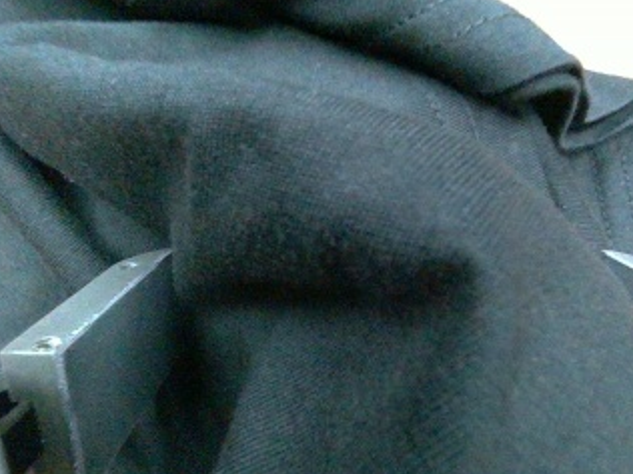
Prompt: distance from camera to point (479, 61) in cm? Answer in a sentence.
Response: It's 9.4 cm away.

Prompt: Looking at this photo, what's the depth of the black garment located at (341, 197) in cm? Answer in a sentence.
Response: That's 6.1 cm.

Prompt: Along the viewing direction, how far away is point (21, 265) in cm? Tell me briefly.
Response: Roughly 10.4 cm from the viewpoint.

Prompt: Estimate how far from the lens point (559, 159) is. [cm] Tell me briefly.
Response: Estimated at 11.1 cm.

Prompt: Compared with point (47, 225), is point (359, 367) closer to the camera?
Response: yep

Prompt: Estimate the distance that separates point (559, 159) and the black garment located at (341, 197). [cm] Tell me briefly.
Response: Straight line: 8.0 cm.

Prompt: Tell me which of point (587, 147) and point (497, 397) sits nearer to the lens. Answer in a sentence.
Response: It's point (497, 397).

